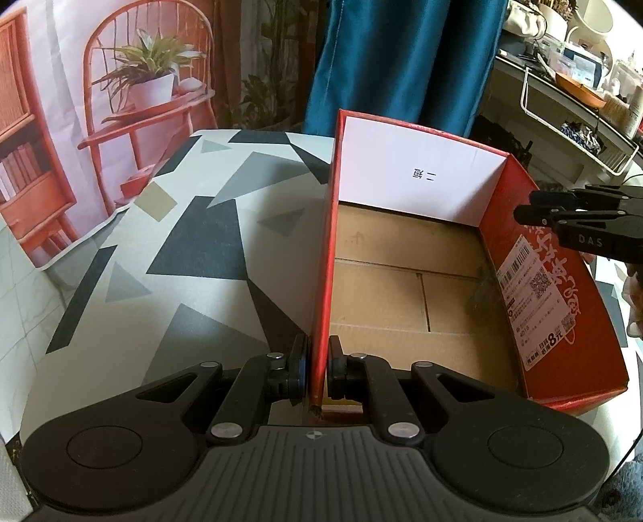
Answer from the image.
the patterned table at (193, 249) z-depth: 0.312 metres.
the red box at (418, 173) distance from lens: 0.338 metres.
the spot at (315, 507) depth (from camera): 0.038 metres.
more distant of the spot at (83, 354) / the spot at (304, 211): The spot at (304, 211).
range delta the spot at (128, 79) minus the spot at (272, 454): 0.508 metres.
